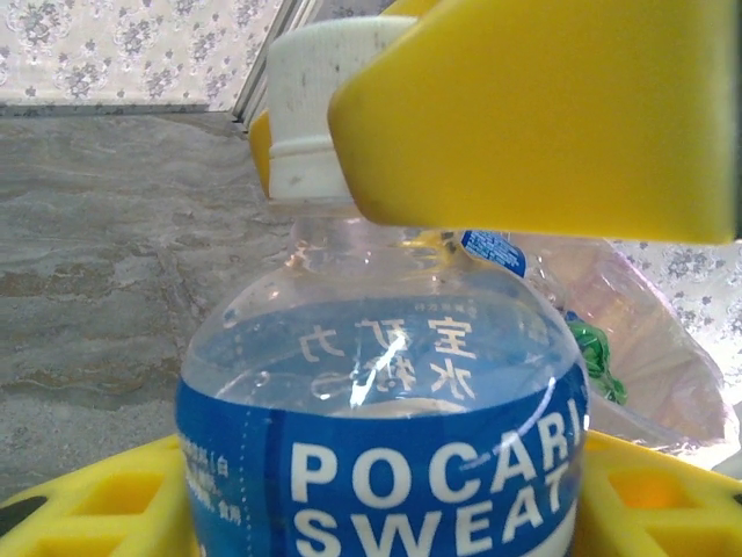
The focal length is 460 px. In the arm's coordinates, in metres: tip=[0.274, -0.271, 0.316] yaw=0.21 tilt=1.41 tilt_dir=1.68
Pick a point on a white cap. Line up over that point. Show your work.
White cap: at (315, 57)
Where the gripper would land: (383, 450)
Offset right in the image: about -0.047 m
Offset up in the image: about 0.015 m
Image right, in the arm's axes = (cos(yaw), sin(yaw)) = (cos(0.21), sin(0.21)) = (0.978, 0.208)
Image up, in the arm's axes = (-sin(yaw), cos(yaw)) = (-0.208, 0.978)
Move = offset right * image right + offset up * image up = -0.047 * (0.978, 0.208) + 0.015 * (-0.208, 0.978) = (-0.049, 0.005) m
Goal = tip + move = (0.274, -0.271) + (-0.049, 0.005) = (0.225, -0.266) m
Length of the move = sqrt((-0.049)^2 + 0.005^2) = 0.049 m
Lined up to begin with (within 0.02 m)? 0.049 >= 0.02, so no
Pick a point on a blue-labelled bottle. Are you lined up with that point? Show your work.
Blue-labelled bottle: at (383, 400)
Where the gripper would land: (383, 450)
Offset right in the image: about -0.021 m
Offset up in the image: about -0.019 m (measured in the arm's xy plane; from this camera angle, the point appears above the landing spot)
Image right, in the arm's axes = (cos(yaw), sin(yaw)) = (cos(0.21), sin(0.21)) = (0.978, 0.208)
Image up, in the arm's axes = (-sin(yaw), cos(yaw)) = (-0.208, 0.978)
Move = offset right * image right + offset up * image up = -0.021 * (0.978, 0.208) + (-0.019) * (-0.208, 0.978) = (-0.017, -0.023) m
Goal = tip + move = (0.274, -0.271) + (-0.017, -0.023) = (0.257, -0.294) m
Length of the move = sqrt((-0.017)^2 + (-0.023)^2) = 0.029 m
Lined up (within 0.02 m)? 0.029 >= 0.02, so no
